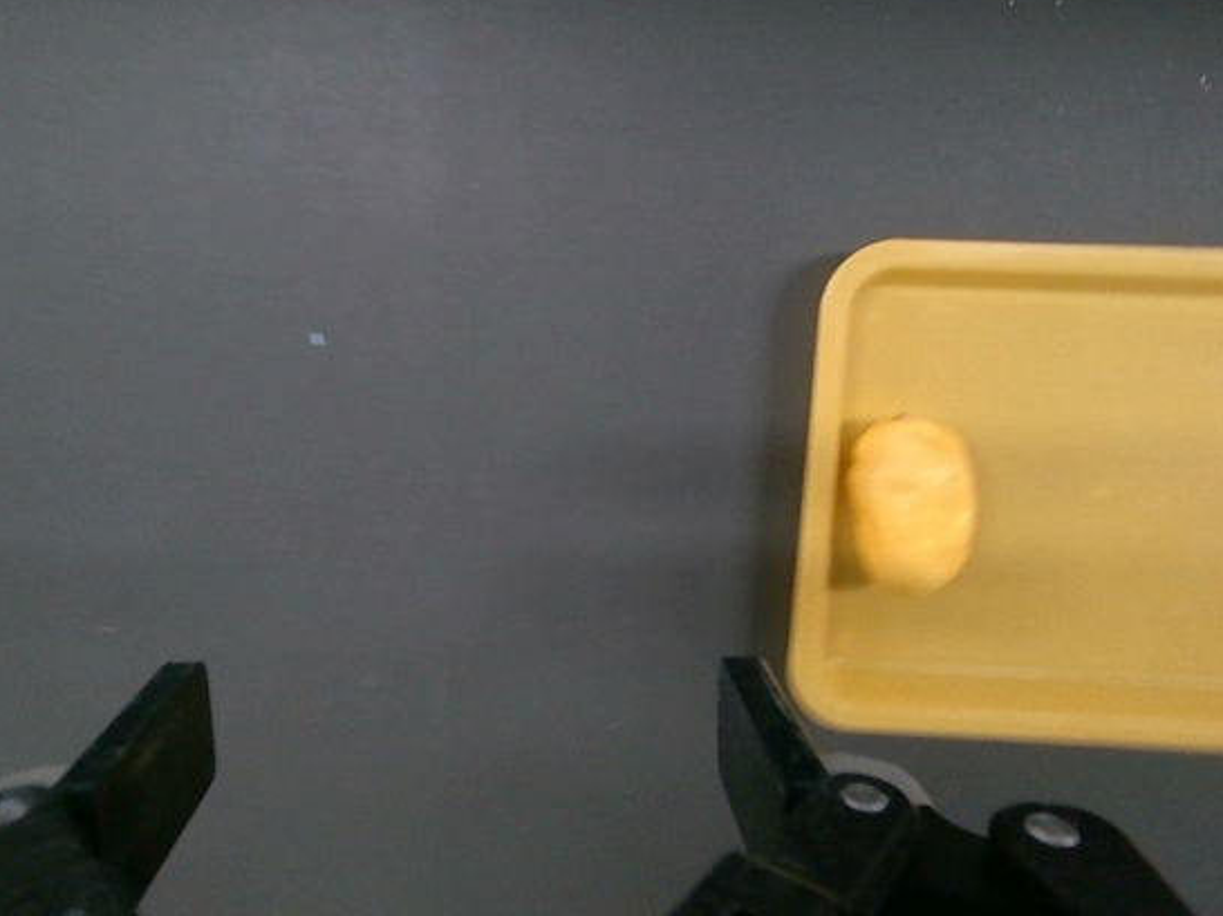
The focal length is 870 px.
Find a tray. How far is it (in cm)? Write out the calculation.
Position in the image: (1076, 361)
Opposite edges: (1009, 738), (1024, 245)
Size in the image = sqrt((1024 - 1009)^2 + (738 - 245)^2) = 493 px
Real size: about 26.6 cm
Depth = focal length * real size / size in the image = 870 * 26.6 / 493 = 46.9 cm
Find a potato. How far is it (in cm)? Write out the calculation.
Position in the image: (910, 480)
Opposite edges: (911, 417), (911, 590)
Size in the image = 590 - 417 = 173 px
Real size: about 8.8 cm
Depth = focal length * real size / size in the image = 870 * 8.8 / 173 = 44.3 cm
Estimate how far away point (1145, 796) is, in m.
0.501
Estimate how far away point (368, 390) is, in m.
0.485
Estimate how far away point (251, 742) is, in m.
0.524
